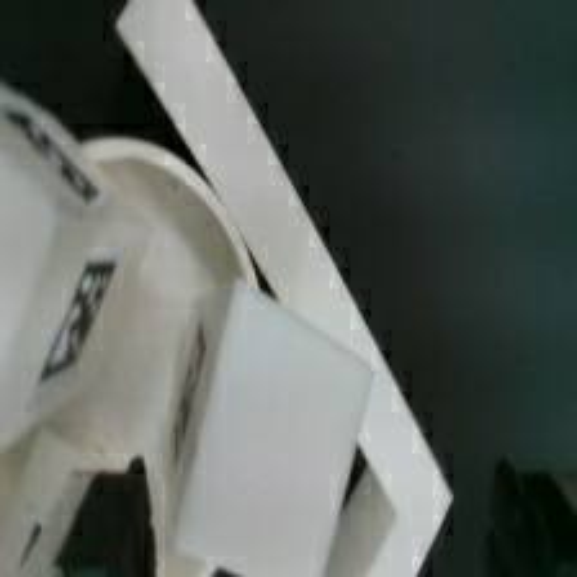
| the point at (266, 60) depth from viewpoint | 0.17 m |
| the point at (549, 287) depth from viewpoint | 0.22 m |
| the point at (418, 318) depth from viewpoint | 0.20 m |
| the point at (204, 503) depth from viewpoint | 0.09 m |
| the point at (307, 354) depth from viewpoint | 0.09 m |
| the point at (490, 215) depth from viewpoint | 0.21 m |
